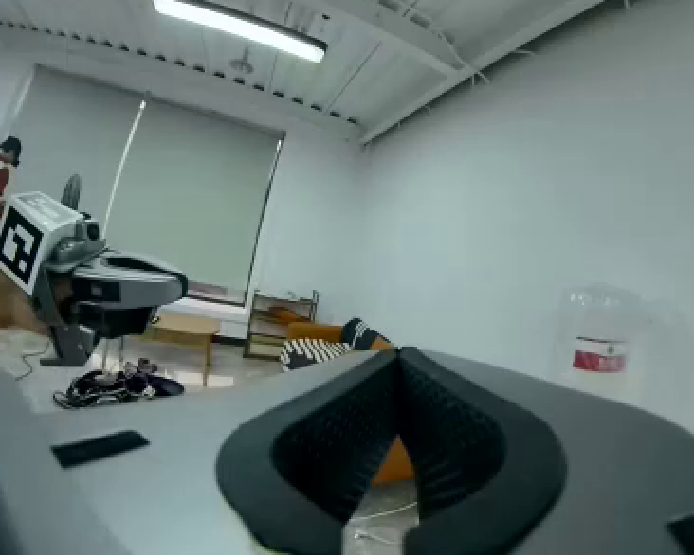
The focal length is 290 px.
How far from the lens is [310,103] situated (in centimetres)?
276.7

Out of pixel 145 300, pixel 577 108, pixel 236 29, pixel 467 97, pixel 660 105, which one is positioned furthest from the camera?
pixel 467 97

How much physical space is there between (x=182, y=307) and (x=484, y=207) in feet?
9.895

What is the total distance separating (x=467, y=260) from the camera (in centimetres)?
153.8

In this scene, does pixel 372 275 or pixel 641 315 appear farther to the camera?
pixel 372 275

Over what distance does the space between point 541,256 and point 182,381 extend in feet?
8.362

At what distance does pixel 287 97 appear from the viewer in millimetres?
2724

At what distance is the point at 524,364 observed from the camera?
1.139 m

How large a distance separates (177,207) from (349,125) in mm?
2090

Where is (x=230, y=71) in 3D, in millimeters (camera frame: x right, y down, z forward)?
(-1253, -1952, 2354)

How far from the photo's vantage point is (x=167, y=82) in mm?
2449

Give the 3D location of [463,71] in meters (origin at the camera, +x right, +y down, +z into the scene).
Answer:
(0.716, -1.319, 1.426)

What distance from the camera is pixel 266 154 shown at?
3.020 m

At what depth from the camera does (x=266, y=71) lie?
2262 millimetres

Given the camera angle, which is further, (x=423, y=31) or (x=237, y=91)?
(x=237, y=91)

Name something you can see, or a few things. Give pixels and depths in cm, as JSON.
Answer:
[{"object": "bottle", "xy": [602, 338], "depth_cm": 63.6}]

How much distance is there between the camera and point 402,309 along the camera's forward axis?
6.963 feet

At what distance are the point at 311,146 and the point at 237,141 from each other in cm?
82.7
